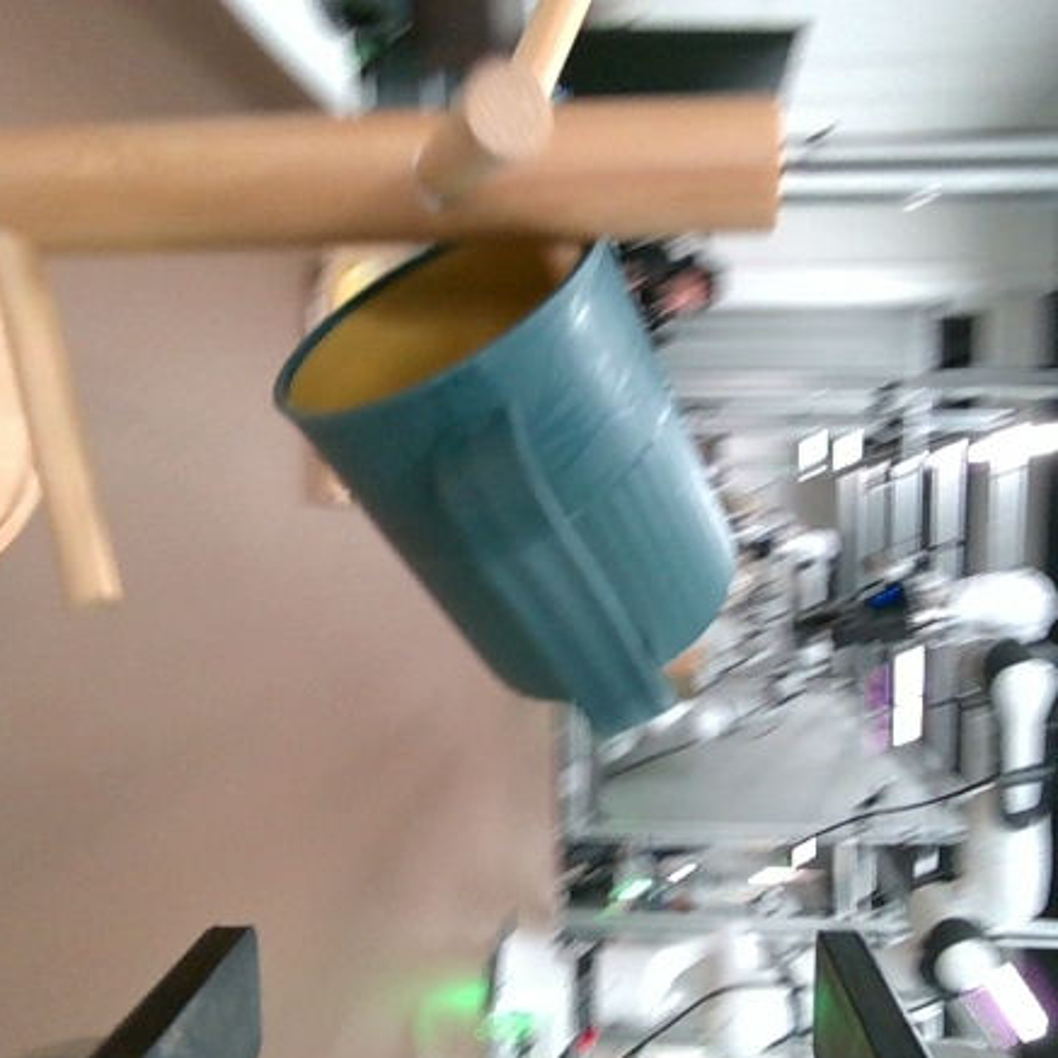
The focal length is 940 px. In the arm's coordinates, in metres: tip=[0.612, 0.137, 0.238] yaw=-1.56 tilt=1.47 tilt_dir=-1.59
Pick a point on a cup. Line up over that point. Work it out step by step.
Cup: at (487, 400)
Spot straight below the gripper: left of the image
Gap right in the image ≈ 0.028 m
Gap up in the image ≈ 0.097 m
Image right, in the arm's axes = (cos(yaw), sin(yaw)) = (cos(-1.56), sin(-1.56)) = (0.011, -1.000)
Image up, in the arm's axes = (-sin(yaw), cos(yaw)) = (1.000, 0.011)
Move = gap right × image right + gap up × image up = 0.028 × (0.011, -1.000) + 0.097 × (1.000, 0.011) = (0.097, -0.027) m
Goal = tip + move = (0.612, 0.137) + (0.097, -0.027) = (0.709, 0.110) m
Distance to move = √(0.097² + (-0.027)²) = 0.101 m
Lined up already (within 0.02 m)? 0.101 ≥ 0.02, so no
